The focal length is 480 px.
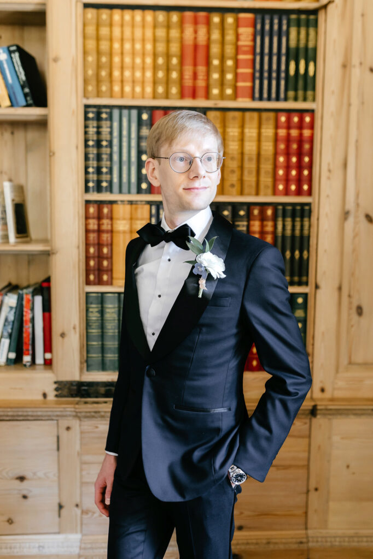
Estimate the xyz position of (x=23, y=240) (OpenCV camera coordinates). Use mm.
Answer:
(-714, -171, 2098)

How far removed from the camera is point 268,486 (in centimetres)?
204

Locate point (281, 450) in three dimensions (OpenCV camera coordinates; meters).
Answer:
(0.40, 0.72, 2.02)

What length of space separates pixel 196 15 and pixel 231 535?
71.6 inches

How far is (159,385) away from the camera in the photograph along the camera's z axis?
118 cm

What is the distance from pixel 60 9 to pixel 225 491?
1.79 meters

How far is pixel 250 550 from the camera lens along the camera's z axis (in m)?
2.05

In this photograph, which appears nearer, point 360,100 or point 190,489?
point 190,489

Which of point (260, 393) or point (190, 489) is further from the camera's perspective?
point (260, 393)

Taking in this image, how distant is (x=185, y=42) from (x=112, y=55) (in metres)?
0.29

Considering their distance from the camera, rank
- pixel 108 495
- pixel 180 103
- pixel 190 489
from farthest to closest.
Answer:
pixel 180 103 > pixel 108 495 > pixel 190 489

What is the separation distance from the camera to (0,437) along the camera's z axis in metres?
1.98

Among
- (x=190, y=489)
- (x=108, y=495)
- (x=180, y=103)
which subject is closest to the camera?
(x=190, y=489)

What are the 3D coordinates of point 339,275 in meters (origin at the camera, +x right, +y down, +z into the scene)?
(0.63, -0.01, 1.99)

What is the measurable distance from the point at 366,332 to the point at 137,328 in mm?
1187

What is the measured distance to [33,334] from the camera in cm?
205

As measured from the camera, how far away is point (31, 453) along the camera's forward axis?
1989 millimetres

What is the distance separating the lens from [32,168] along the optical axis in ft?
7.14

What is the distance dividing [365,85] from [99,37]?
1.07 metres

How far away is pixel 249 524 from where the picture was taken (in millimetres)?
2045

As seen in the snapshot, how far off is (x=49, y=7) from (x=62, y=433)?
169 cm

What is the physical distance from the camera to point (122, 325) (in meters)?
1.39

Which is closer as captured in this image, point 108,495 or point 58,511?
point 108,495
